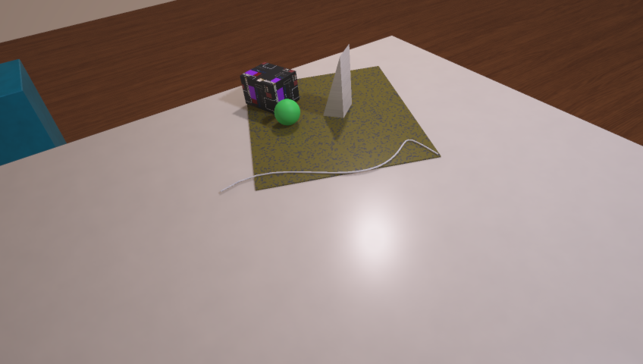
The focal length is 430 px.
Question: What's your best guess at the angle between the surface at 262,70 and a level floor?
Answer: around 0°

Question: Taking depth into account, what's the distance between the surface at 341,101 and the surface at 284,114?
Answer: around 0.127 m

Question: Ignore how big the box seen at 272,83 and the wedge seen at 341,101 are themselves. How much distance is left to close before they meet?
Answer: around 0.081 m

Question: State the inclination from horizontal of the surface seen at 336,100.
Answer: around 90°

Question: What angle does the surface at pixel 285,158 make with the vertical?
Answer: around 90°

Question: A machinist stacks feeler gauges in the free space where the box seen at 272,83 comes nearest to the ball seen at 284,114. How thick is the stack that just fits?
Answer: around 0.023 m

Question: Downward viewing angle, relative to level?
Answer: around 39°

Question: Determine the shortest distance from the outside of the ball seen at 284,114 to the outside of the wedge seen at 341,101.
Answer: around 0.056 m

